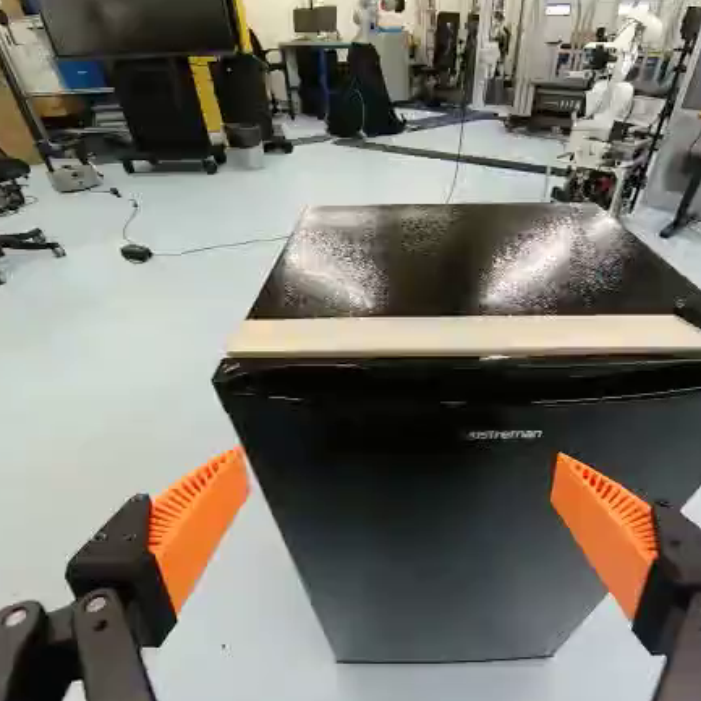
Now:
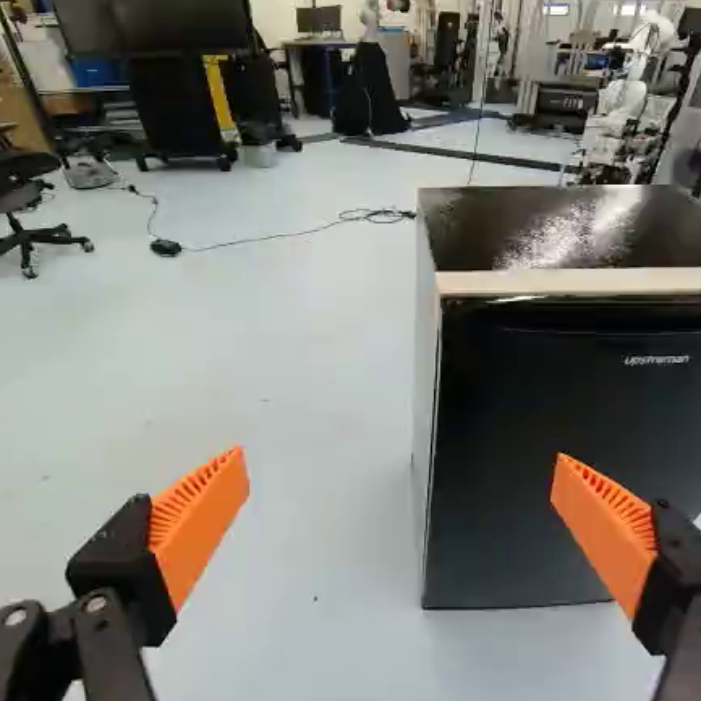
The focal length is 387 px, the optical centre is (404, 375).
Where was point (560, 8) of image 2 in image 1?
[563, 8]
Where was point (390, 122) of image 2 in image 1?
[383, 123]
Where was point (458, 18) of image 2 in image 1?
[458, 18]
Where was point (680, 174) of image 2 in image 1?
[672, 178]
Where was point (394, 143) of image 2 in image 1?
[385, 145]
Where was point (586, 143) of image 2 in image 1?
[573, 146]
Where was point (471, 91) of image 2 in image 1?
[471, 92]
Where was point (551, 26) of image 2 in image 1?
[551, 26]
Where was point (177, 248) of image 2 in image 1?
[147, 254]
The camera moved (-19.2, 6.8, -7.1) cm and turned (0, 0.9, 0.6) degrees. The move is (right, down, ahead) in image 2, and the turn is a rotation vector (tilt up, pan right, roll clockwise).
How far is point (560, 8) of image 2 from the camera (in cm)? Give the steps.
In image 1: (563, 8)
Lens distortion: too large to triangulate
Estimated depth ≈ 552.5 cm
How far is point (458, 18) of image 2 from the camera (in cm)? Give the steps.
In image 1: (458, 18)
Lens distortion: too large to triangulate
Estimated depth ≈ 616.8 cm
